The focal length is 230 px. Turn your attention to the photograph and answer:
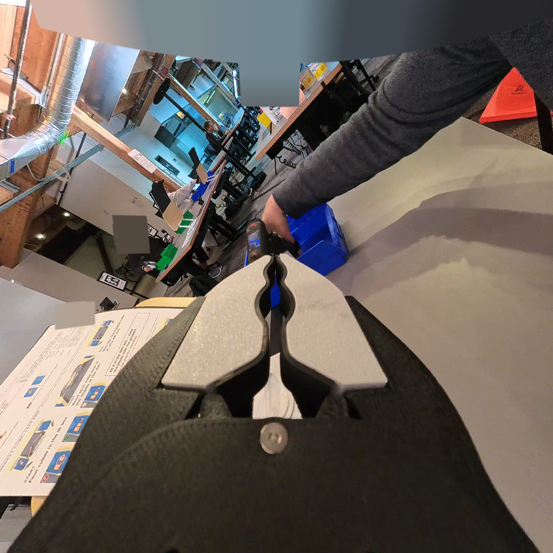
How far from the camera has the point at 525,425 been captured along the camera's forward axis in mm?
244

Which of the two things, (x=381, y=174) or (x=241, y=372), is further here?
(x=381, y=174)

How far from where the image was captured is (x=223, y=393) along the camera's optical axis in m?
0.064

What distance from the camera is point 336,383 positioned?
0.207 ft

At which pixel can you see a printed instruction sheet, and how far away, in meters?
[60,389], 0.379 meters

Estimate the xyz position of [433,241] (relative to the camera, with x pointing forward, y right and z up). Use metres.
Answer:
(0.423, 0.286, 0.064)

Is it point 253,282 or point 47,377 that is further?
point 47,377

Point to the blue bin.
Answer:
(323, 239)

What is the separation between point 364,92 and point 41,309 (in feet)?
16.829

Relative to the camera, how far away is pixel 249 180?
4.859m

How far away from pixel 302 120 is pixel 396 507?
1920 millimetres

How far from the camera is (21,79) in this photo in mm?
3134

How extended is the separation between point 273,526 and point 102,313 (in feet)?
1.910

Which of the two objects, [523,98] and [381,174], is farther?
[523,98]

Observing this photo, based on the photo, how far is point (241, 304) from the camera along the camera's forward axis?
0.090 meters

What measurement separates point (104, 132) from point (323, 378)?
17.113 ft

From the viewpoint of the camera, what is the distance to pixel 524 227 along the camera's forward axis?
33.3 cm

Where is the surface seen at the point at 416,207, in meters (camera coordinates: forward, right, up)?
(0.489, 0.296, 0.146)

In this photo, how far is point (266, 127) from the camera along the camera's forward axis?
209.5cm

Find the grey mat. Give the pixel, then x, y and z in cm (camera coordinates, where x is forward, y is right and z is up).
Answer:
(448, 299), at (35.7, 26.5, -3.5)
